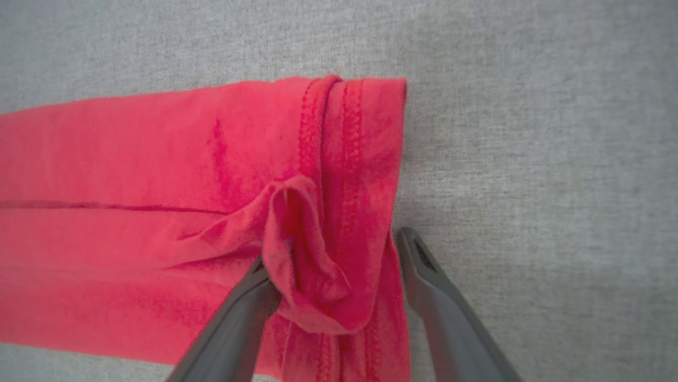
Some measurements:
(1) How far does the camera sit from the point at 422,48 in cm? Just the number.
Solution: 9.2
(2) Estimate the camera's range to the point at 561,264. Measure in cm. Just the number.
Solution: 7.9
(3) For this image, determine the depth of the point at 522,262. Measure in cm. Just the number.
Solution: 8.2
